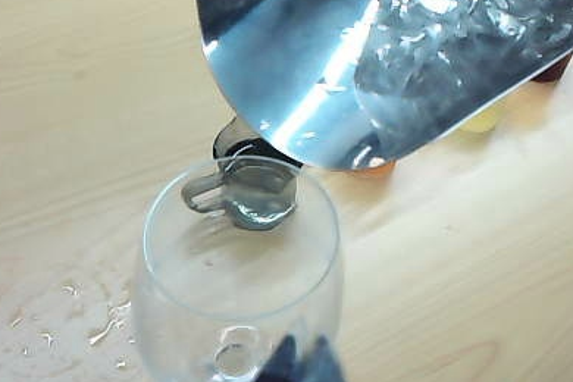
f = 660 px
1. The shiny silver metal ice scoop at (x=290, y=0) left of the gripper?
Yep.
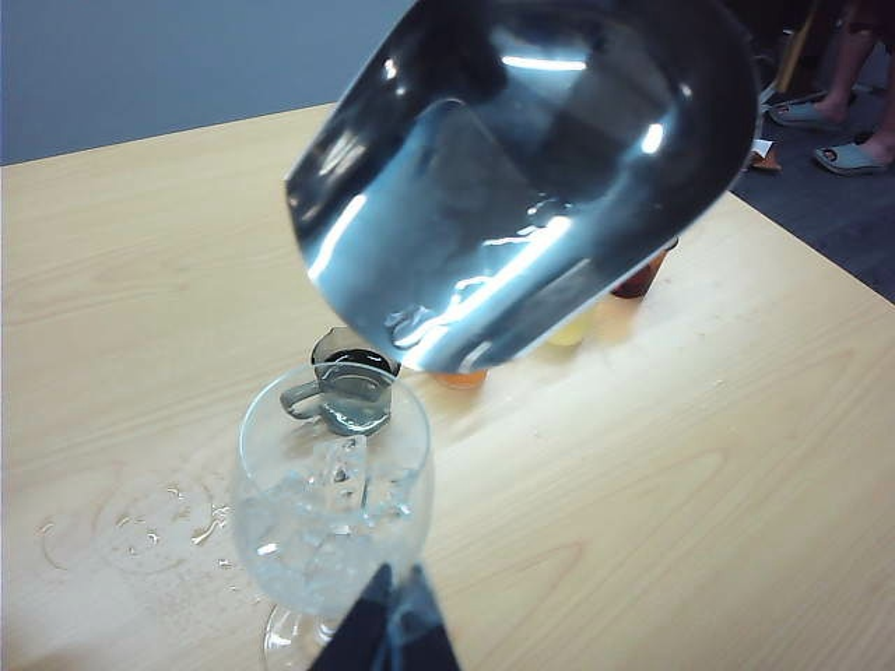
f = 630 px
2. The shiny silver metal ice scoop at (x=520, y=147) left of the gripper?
Nope.
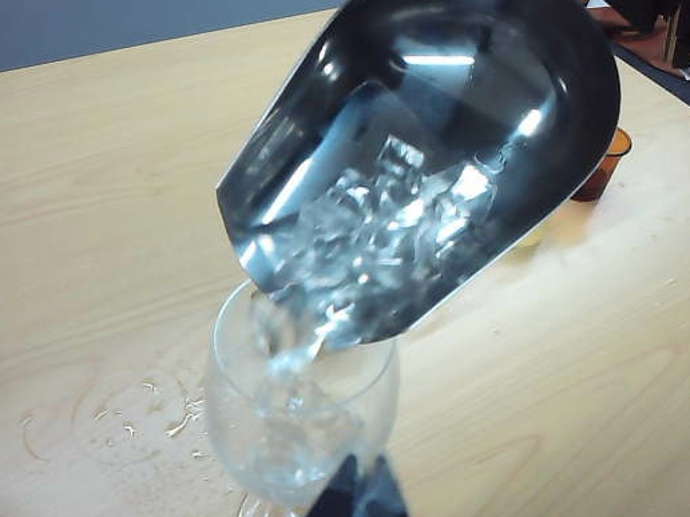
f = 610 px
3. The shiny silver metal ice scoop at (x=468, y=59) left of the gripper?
Nope.
